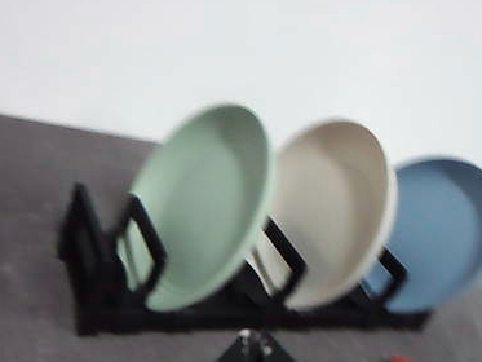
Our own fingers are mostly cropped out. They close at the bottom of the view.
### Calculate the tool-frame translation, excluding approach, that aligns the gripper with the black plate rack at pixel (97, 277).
left: 12.2 cm, then down: 12.1 cm

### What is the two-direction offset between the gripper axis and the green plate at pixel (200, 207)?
left: 5.1 cm, then down: 9.8 cm

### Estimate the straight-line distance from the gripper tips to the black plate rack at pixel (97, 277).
34.6 cm

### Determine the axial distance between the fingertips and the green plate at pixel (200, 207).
40.7 cm

